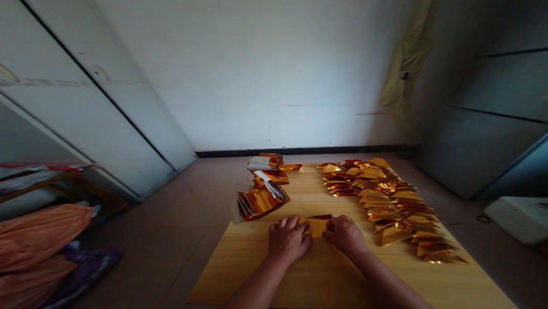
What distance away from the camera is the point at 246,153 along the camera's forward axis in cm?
208.6

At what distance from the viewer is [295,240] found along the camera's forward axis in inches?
13.74

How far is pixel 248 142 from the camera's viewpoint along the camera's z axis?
5.835 ft

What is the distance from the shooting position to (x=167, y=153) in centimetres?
171.4

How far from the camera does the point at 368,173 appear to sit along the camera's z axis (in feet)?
1.809

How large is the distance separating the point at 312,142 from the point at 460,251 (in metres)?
1.438

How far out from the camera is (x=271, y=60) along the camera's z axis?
133.6cm

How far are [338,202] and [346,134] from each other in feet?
4.199

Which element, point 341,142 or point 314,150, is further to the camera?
point 314,150

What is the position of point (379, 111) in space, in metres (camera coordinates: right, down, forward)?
(0.988, -0.543, 1.308)

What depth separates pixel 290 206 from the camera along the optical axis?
0.495 metres

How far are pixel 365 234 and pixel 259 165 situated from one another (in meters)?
0.460

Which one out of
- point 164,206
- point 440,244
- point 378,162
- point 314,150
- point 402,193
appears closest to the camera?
point 440,244

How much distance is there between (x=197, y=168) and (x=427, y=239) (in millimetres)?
2128

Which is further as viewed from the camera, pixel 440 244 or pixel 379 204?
pixel 379 204

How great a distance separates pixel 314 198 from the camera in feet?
1.663

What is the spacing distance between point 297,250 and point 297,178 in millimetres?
343

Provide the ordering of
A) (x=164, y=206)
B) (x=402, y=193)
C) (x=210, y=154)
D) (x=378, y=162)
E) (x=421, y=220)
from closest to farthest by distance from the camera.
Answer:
1. (x=421, y=220)
2. (x=402, y=193)
3. (x=378, y=162)
4. (x=164, y=206)
5. (x=210, y=154)

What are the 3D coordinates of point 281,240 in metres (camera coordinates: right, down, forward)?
(0.018, 0.269, 0.357)

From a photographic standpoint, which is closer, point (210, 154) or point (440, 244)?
point (440, 244)

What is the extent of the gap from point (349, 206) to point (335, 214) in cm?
5.8

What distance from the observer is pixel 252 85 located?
1.456 m

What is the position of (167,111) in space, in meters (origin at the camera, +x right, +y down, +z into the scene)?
(-0.962, -0.523, 1.653)
